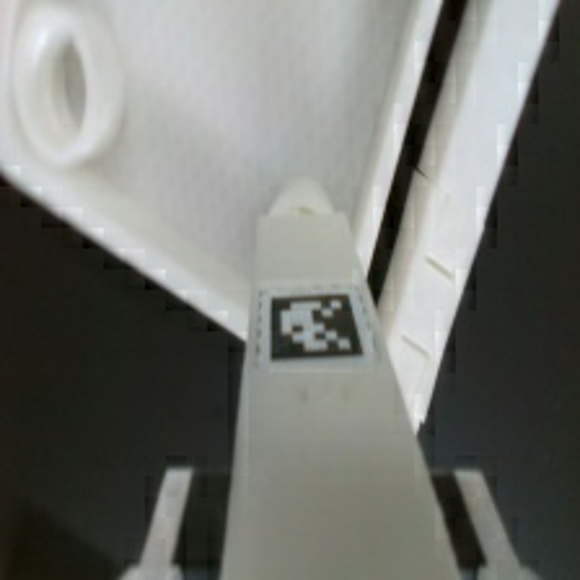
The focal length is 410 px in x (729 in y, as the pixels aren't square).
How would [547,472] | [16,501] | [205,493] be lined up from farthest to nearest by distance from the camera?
1. [16,501]
2. [547,472]
3. [205,493]

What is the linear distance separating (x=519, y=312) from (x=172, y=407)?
0.552 feet

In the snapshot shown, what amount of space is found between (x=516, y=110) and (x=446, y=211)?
3.1cm

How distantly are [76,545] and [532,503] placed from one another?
0.775ft

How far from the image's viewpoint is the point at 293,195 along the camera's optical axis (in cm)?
17.9

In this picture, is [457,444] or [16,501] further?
[16,501]

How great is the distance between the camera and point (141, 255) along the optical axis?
0.169 meters

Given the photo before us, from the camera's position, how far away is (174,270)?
171 mm

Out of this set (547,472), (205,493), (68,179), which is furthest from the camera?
(547,472)

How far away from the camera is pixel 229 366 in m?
0.202

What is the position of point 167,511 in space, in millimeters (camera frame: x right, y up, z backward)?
(-27, -27, -86)

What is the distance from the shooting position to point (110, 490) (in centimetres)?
21.6

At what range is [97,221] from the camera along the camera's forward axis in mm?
170

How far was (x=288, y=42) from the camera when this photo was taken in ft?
0.576

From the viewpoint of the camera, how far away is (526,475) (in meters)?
0.200

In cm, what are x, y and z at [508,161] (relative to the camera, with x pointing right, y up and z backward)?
(9.3, 3.0, -17.9)

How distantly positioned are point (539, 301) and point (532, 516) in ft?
0.205

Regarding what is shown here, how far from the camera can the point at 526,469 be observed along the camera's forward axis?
0.199 metres

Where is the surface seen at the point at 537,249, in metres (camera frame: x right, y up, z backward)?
(0.109, 0.009, -0.184)

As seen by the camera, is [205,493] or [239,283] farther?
[239,283]

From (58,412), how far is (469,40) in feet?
0.705

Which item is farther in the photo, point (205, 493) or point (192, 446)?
point (192, 446)

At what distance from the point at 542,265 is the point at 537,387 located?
33 millimetres
